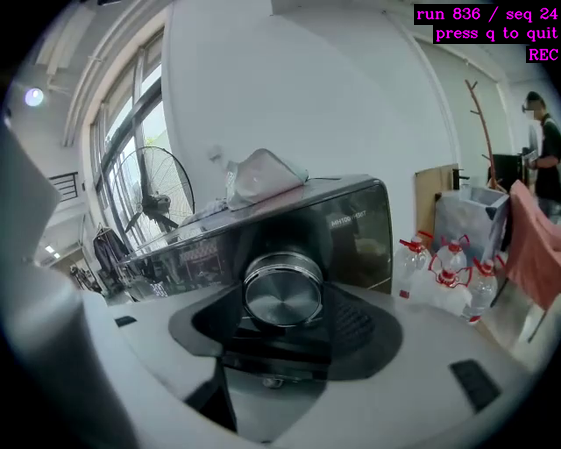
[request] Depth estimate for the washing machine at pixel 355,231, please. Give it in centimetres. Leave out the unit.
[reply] 9.8
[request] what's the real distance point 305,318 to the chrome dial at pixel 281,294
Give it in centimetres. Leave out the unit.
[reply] 3.0
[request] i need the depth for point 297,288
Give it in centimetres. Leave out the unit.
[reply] 8.1
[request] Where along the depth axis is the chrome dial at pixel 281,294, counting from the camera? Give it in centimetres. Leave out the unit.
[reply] 8.3
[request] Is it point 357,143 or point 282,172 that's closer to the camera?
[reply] point 282,172
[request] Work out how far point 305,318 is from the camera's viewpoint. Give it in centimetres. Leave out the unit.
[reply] 8.5
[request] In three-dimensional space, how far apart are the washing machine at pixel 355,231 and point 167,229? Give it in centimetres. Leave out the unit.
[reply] 122.4
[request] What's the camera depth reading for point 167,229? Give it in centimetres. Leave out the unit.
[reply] 85.8
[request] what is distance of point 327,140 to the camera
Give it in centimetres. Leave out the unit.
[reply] 81.2
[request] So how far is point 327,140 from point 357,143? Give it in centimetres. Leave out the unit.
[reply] 22.4
